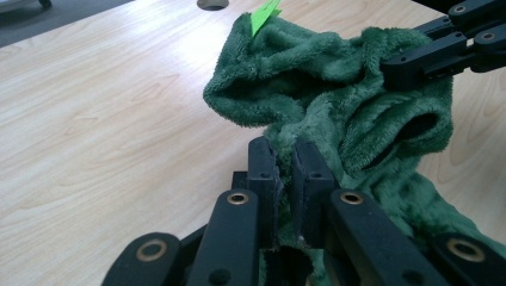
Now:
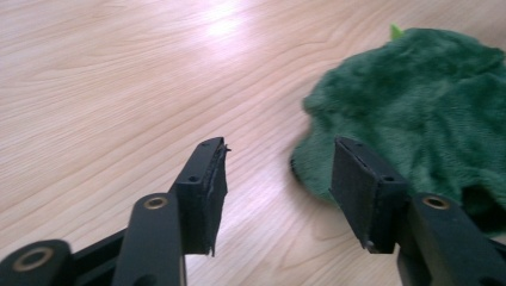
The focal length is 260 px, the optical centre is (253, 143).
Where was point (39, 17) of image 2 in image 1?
[9, 142]
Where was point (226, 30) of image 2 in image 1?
[201, 136]
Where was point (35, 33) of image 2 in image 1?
[3, 164]
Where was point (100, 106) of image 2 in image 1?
[73, 252]
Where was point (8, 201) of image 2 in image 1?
out of view
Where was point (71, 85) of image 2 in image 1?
[40, 227]
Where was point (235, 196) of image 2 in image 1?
out of view
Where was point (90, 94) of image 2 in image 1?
[61, 237]
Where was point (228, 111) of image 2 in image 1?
hidden
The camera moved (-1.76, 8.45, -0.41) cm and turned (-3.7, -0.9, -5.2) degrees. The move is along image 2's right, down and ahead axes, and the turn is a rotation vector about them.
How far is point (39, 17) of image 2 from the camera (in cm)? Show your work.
Same point in image 1: (9, 142)
Lens distortion: small
Without the rotation = (9, 142) rotated by (3.7, 0.9, 5.2) degrees = (17, 104)
Disparity in y = 104 - 17 = 87 px
Pixels from centre = 104 - 143 = -39 px
Depth = (focal length * move down - pixels from centre * move ahead) / disparity = (260 * 8.45 - (-39) * (-0.41)) / 87 = (2197 - 15.99) / 87 = 2181.01 / 87 = 25.1 cm
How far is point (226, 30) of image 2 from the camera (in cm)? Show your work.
Same point in image 1: (201, 136)
Lens distortion: small
Without the rotation = (201, 136) rotated by (3.7, 0.9, 5.2) degrees = (207, 115)
Disparity in y = 115 - 30 = 85 px
Pixels from centre = 115 - 143 = -28 px
Depth = (focal length * move down - pixels from centre * move ahead) / disparity = (260 * 8.45 - (-28) * (-0.41)) / 85 = (2197 - 11.48) / 85 = 2185.52 / 85 = 25.7 cm
